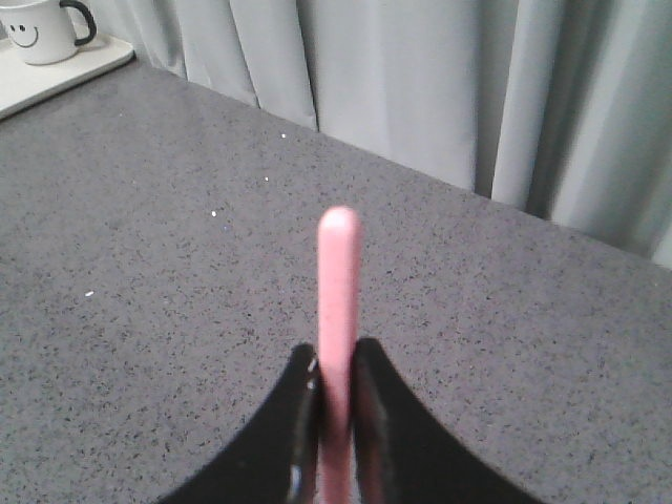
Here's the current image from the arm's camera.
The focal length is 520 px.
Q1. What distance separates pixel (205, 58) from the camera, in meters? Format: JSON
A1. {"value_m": 0.643}

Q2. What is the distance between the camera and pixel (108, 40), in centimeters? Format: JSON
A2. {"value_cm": 78.1}

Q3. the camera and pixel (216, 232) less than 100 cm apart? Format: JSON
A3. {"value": true}

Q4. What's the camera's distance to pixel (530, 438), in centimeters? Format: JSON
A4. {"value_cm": 32.4}

